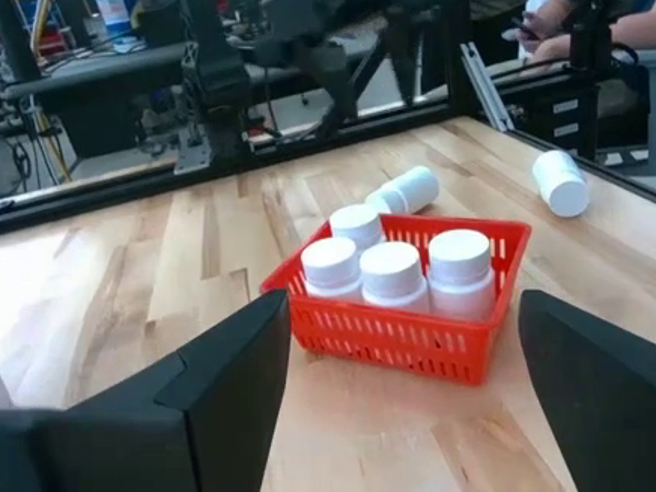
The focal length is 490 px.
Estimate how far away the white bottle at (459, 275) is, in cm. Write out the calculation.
Physical size ~ 3.7 cm
Endpoints: (429, 275), (492, 275)
Size in pixels = 492 - 429 = 63 px
Distance = focal length * physical size / size in pixels = 490 * 3.7 / 63 = 28.8 cm
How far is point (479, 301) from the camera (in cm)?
28.4
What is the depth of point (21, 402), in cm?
34.2
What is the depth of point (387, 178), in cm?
59.1
